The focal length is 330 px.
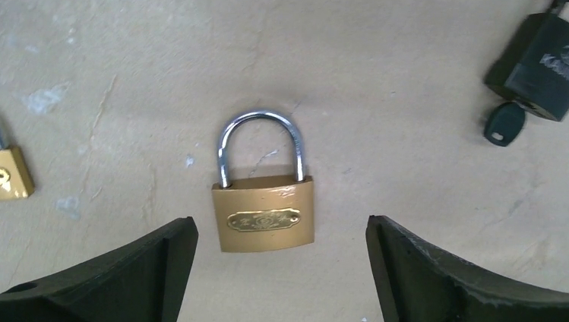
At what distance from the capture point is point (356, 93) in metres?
0.209

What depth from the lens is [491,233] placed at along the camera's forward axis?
10.52 inches

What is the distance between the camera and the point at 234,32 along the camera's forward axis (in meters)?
0.188

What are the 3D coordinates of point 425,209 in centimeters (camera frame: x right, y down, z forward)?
(11.1, 3.8, 25.0)

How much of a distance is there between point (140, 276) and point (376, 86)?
172 mm

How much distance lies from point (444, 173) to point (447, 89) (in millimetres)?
63

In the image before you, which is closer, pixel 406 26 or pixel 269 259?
pixel 406 26

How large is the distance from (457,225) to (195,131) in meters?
0.216

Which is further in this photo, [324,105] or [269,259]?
[269,259]

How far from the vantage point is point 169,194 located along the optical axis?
0.733 feet

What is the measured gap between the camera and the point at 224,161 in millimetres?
216

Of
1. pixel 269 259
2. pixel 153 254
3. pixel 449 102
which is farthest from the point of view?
pixel 269 259

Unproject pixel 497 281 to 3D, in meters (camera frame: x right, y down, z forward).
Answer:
(0.050, 0.028, 0.072)

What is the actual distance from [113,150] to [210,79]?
0.077 meters

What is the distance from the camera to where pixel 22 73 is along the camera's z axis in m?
0.186

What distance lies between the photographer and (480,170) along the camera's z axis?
24.1 cm

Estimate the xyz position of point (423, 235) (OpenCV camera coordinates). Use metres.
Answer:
(0.114, 0.061, 0.260)

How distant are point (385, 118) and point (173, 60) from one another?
0.137 meters

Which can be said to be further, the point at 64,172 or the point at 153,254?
the point at 64,172

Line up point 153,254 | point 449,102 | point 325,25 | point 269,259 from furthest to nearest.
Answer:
point 269,259
point 449,102
point 325,25
point 153,254

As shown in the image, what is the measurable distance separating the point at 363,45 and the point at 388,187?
0.103 m

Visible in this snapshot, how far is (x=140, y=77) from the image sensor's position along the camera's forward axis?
0.193m

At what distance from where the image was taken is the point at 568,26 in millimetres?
182
